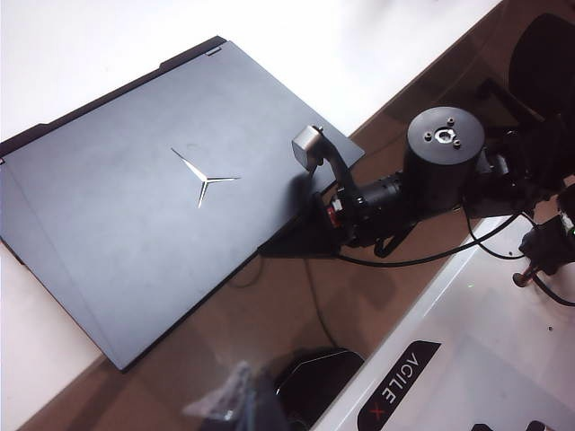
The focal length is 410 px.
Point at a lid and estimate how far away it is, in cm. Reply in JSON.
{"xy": [118, 216], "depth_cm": 41.8}
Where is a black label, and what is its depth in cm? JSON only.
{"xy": [393, 391], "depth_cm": 43.6}
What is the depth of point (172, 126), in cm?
48.3
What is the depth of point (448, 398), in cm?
44.8
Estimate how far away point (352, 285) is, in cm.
130.7
